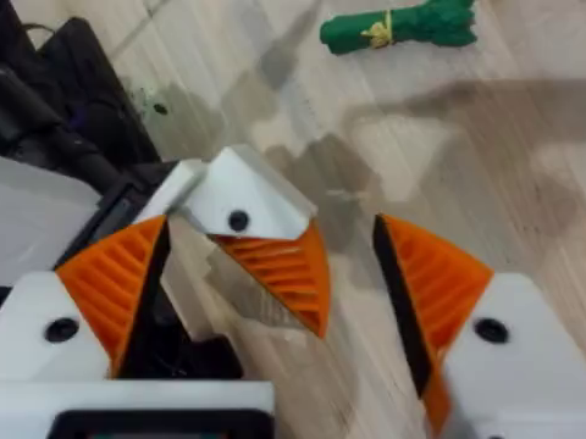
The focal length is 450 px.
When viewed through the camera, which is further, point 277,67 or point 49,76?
point 49,76

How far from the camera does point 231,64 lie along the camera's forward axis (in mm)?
364

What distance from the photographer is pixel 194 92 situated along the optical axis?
0.380 m

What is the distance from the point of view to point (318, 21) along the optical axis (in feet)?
1.102

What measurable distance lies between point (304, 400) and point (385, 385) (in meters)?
0.078

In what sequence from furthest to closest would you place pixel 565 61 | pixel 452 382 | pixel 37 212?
pixel 565 61 → pixel 37 212 → pixel 452 382

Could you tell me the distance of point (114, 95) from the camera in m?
0.394

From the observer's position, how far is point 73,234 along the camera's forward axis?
19.9 centimetres

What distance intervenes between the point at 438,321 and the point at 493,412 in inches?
1.22

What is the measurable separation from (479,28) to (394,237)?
215mm

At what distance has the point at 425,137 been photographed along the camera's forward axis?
33.2 centimetres

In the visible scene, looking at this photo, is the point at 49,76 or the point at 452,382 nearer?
the point at 452,382

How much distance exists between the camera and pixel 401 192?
0.347 metres

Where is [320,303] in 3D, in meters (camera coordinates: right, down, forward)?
(0.012, 0.039, 0.208)

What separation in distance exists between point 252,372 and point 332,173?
20.9cm

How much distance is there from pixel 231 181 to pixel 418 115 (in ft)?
0.618

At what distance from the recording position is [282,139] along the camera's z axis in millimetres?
366

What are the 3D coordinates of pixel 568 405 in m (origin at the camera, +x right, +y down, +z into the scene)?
(0.060, 0.041, 0.101)

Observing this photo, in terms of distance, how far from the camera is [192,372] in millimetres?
418

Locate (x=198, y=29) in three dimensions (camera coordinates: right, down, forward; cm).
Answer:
(-7.9, -15.9, 36.7)

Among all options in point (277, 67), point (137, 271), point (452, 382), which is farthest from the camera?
point (277, 67)

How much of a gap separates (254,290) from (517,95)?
257 millimetres

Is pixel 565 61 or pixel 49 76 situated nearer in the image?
pixel 565 61
